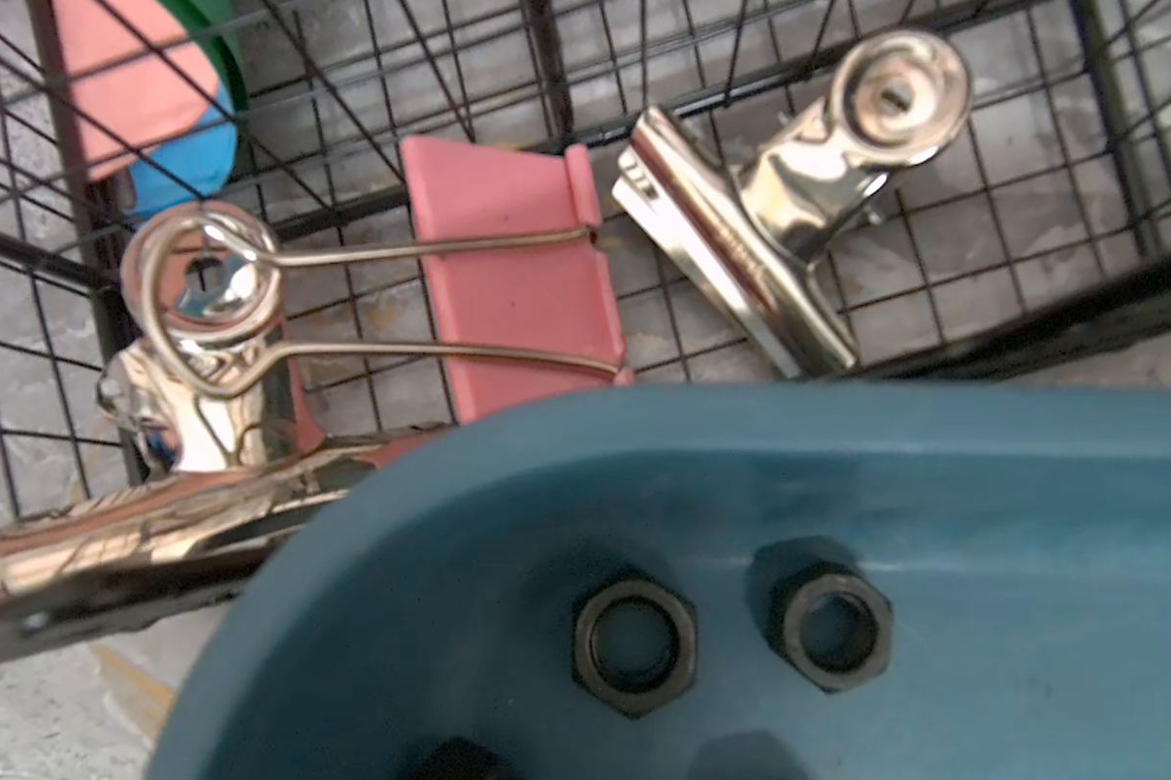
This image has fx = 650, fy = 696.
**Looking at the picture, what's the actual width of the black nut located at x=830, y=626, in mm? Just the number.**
21

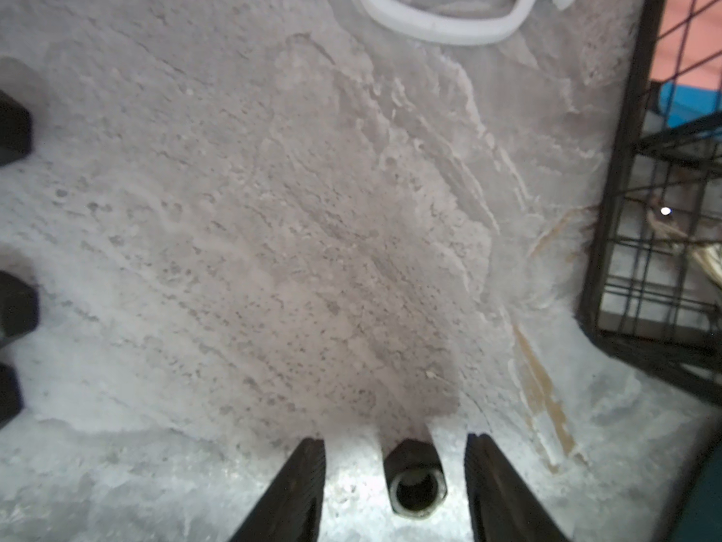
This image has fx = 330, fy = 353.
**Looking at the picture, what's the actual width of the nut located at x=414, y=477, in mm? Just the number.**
17

